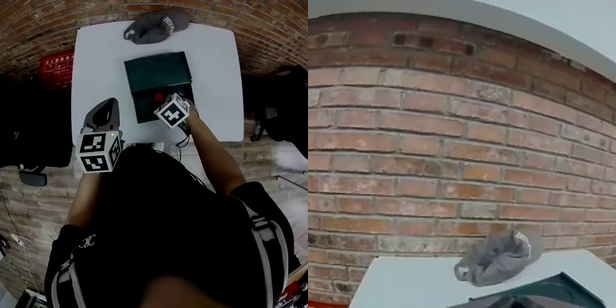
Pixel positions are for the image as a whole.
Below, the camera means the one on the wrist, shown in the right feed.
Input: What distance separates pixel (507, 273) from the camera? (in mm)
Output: 374
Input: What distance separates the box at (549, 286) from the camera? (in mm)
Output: 287
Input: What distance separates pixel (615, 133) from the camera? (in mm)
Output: 589
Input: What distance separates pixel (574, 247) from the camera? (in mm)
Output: 578
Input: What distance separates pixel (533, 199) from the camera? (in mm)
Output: 558
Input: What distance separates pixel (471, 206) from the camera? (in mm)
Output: 541
